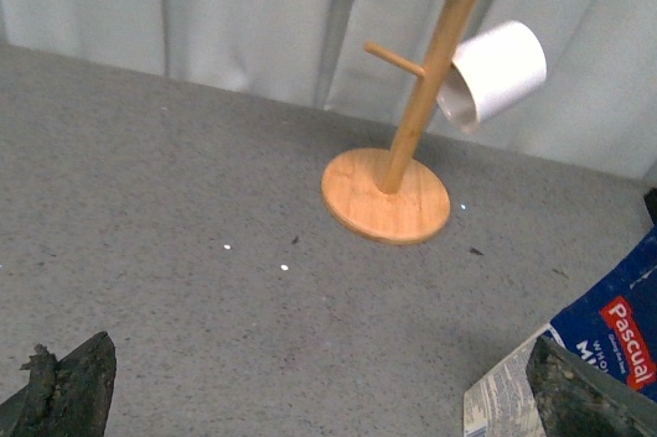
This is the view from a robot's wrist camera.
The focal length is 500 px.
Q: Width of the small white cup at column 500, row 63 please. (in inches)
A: 2.5
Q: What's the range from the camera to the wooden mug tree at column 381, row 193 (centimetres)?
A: 49.0
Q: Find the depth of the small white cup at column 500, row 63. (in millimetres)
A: 385
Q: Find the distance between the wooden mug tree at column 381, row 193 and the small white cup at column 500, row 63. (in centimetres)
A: 15.4
